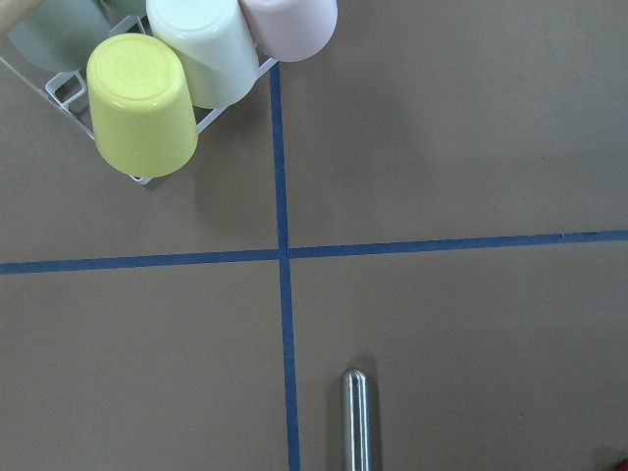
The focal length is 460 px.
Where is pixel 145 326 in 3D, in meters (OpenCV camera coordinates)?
(-0.152, 0.079, 0.411)

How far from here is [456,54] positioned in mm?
457

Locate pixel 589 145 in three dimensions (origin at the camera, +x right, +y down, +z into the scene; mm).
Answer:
(270, -91, 448)

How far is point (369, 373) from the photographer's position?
0.411 metres

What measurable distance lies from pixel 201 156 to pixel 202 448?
0.867 ft

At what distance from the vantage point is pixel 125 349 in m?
0.407

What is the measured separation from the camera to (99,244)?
16.51 inches

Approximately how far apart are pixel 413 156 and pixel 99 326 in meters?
0.330

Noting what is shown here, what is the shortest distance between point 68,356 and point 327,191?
0.277 meters

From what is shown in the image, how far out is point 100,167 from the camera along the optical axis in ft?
1.408

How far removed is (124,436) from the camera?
39.7cm

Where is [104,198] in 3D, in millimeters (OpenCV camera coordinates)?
(-196, -37, 425)

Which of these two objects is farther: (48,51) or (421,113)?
(421,113)

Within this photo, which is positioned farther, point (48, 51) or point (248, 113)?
point (248, 113)

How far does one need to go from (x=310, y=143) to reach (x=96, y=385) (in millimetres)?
293

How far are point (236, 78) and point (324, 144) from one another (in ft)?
0.407

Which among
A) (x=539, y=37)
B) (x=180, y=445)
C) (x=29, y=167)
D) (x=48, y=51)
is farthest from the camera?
(x=539, y=37)

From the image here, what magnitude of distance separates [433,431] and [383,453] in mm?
49

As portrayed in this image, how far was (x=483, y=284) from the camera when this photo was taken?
1.397 feet

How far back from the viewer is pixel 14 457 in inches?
15.44

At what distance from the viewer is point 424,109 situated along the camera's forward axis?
0.448 meters

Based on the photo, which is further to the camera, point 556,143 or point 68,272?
point 556,143

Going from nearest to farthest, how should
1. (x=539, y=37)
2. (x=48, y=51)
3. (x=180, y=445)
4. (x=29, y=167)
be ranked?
(x=48, y=51)
(x=180, y=445)
(x=29, y=167)
(x=539, y=37)
